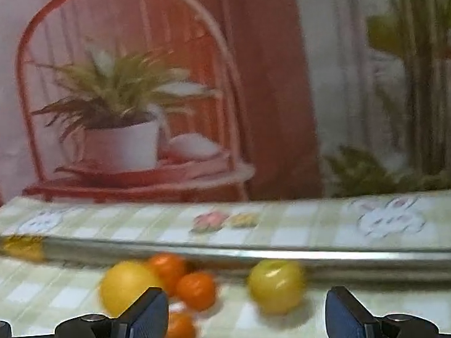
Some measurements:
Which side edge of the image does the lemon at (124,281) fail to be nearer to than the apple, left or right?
Right.
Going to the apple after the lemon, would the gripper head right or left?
Right.
